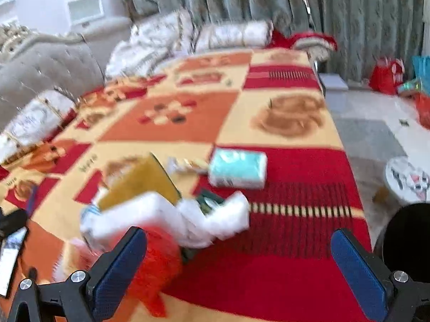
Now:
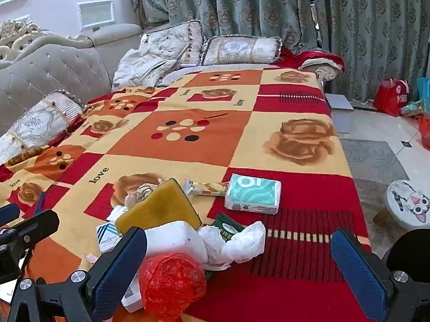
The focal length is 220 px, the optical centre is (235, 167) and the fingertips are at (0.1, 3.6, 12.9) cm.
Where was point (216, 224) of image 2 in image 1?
[197, 199]
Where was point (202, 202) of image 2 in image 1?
[186, 180]
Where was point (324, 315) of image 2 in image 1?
[315, 294]
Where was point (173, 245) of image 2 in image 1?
[143, 216]
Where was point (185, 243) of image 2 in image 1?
[156, 215]
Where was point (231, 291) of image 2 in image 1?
[214, 269]
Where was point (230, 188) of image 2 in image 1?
[214, 164]
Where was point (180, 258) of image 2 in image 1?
[152, 232]
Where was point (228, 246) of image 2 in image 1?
[207, 221]
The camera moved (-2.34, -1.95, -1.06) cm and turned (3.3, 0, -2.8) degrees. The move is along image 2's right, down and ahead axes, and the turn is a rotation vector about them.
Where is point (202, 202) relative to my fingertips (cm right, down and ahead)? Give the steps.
Match in image 1: (186, 180)
Lens distortion: small
Corrected for the turn = (186, 180) rotated by (-3.3, 0, 2.8) degrees = (185, 190)
Parallax in x = 185 - 202 = -17 px
Pixels from centre = 185 - 235 = -50 px
Depth = (focal length * move right - pixels from centre * move ahead) / parallax = (220 * (-2.34) - (-50) * (-1.06)) / (-17) = (-514.8 - 53) / (-17) = -567.8 / (-17) = 33.4 cm
Right of the camera = (x - centre x) * depth / focal length = (202 - 235) * 33.4 / 220 = -5.0 cm
Down from the camera = (y - centre y) * depth / focal length = (202 - 167) * 33.4 / 220 = 5.3 cm
From the fingertips = (right, down, depth) - fingertips = (-5.0, 5.3, 33.4) - (0.1, 3.6, 12.9) = (-5.1, 1.7, 20.5) cm
Between the fingers? no
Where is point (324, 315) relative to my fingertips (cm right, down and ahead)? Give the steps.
Match in image 1: (315, 294)
Lens distortion: too large to triangulate
Estimated depth ≈ 18.2 cm
Right of the camera ≈ 9.5 cm
Down from the camera ≈ 15.8 cm
From the fingertips = (right, down, depth) - fingertips = (9.5, 15.8, 18.2) - (0.1, 3.6, 12.9) = (9.4, 12.2, 5.3) cm
Between the fingers? no
